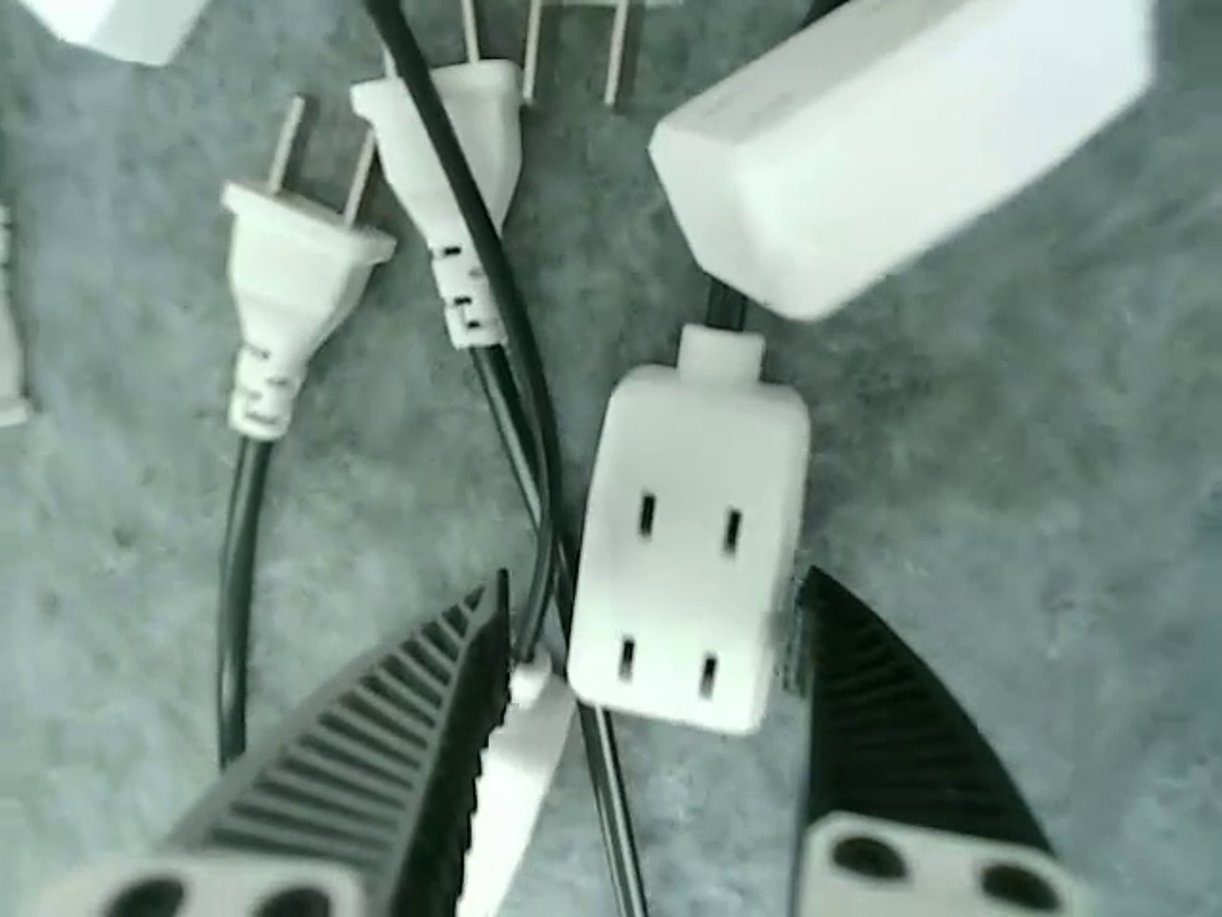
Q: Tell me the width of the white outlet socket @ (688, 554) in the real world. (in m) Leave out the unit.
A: 0.030
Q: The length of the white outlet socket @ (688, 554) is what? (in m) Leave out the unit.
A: 0.058
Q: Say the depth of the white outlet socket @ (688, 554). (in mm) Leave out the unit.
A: 119
